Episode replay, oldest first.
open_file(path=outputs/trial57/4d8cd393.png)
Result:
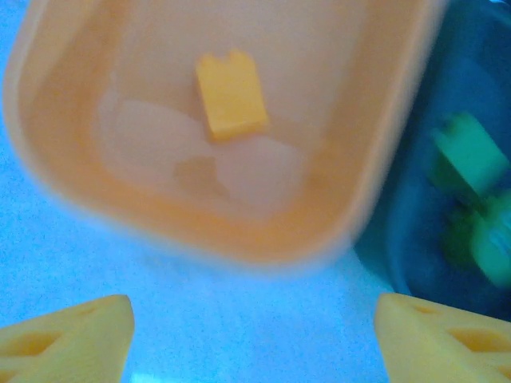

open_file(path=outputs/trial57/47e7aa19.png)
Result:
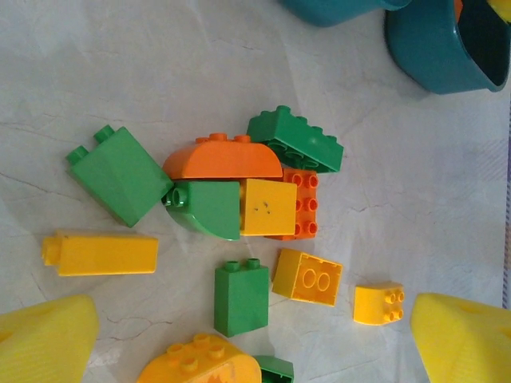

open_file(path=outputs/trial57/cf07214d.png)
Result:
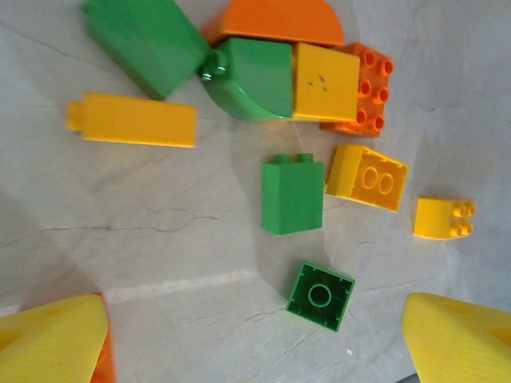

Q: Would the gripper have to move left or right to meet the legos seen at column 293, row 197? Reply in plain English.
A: To grasp the legos seen at column 293, row 197, the jaws have to slide right.
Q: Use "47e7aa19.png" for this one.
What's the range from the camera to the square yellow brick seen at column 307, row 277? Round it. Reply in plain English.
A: The photo places the square yellow brick seen at column 307, row 277 at a depth of 9 inches.
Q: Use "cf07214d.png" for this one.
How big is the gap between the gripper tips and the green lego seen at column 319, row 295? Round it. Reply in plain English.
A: The distance separating the green lego seen at column 319, row 295 from the fingertips is 4 inches.
